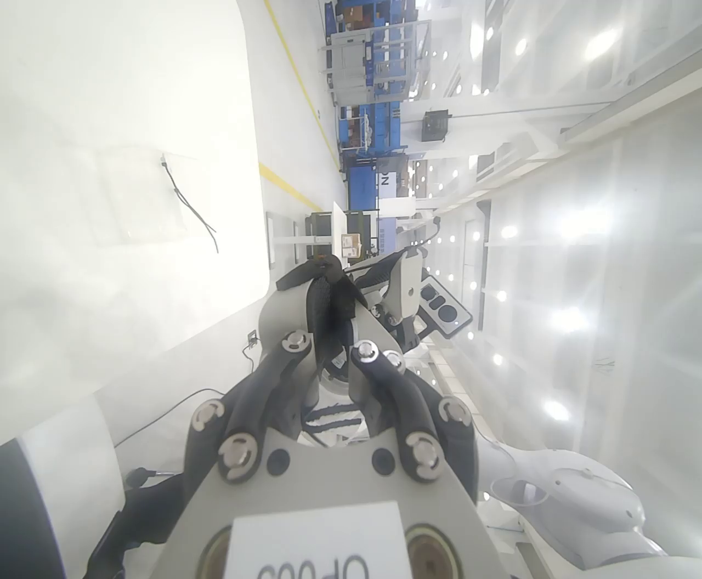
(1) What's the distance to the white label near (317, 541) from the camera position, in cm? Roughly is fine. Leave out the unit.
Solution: 5
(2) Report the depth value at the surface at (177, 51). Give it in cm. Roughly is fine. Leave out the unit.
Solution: 32
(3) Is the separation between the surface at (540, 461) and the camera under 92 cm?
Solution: yes
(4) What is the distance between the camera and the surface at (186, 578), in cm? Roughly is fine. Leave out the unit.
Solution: 5
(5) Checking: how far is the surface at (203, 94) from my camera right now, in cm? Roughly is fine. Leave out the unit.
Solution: 37
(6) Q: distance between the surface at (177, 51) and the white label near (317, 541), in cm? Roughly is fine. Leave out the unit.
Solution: 50
